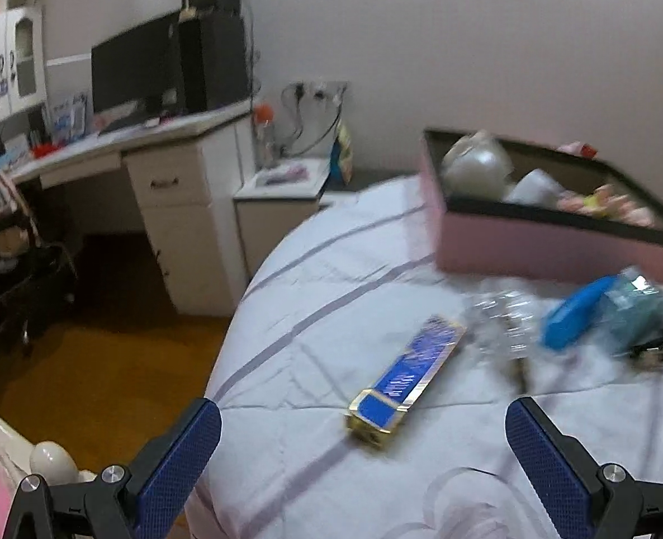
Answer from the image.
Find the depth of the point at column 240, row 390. 15.9 cm
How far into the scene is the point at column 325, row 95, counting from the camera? 123.7 cm
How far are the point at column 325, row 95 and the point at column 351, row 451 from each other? 134.7 cm
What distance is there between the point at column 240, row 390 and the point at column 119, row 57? 161.4 cm
